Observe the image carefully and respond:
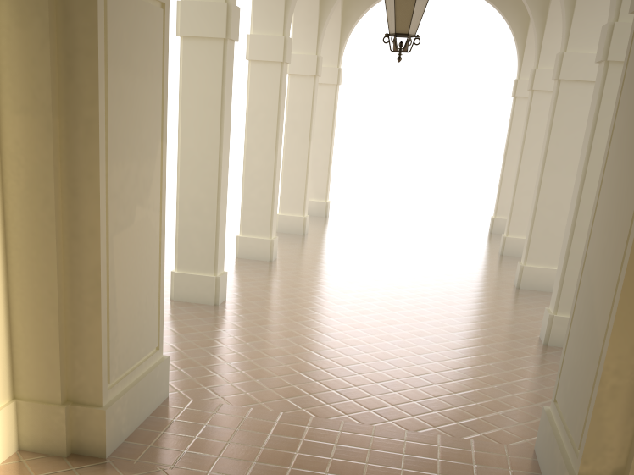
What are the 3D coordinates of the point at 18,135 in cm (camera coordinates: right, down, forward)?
(-209, -71, 533)

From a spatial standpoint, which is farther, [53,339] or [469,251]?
[469,251]

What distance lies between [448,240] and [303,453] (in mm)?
13900

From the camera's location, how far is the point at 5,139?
17.5ft

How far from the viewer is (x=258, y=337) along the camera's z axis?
941 cm

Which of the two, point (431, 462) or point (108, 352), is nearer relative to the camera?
point (108, 352)

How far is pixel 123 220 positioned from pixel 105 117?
0.80 meters

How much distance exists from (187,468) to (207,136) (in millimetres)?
5885

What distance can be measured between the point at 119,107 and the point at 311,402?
335 centimetres

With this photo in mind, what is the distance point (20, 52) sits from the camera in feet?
17.2

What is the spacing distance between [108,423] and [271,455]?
137 centimetres

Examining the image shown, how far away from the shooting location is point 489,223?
23.6m

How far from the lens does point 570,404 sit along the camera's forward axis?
5.79m

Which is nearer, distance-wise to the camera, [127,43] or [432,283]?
[127,43]

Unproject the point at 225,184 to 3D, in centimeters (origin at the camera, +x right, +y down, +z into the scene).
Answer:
(-130, -74, 1090)

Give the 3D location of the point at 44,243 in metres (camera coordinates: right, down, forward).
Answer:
(-1.98, 0.04, 5.41)

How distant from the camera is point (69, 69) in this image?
531cm

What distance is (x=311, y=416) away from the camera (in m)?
6.94

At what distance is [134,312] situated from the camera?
620 cm

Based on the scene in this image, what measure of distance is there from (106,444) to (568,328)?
3.95m

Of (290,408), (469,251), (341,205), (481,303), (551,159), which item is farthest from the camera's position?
(341,205)

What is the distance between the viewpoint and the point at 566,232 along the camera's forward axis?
1026 centimetres

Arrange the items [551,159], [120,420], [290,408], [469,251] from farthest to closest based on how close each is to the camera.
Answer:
[469,251] → [551,159] → [290,408] → [120,420]
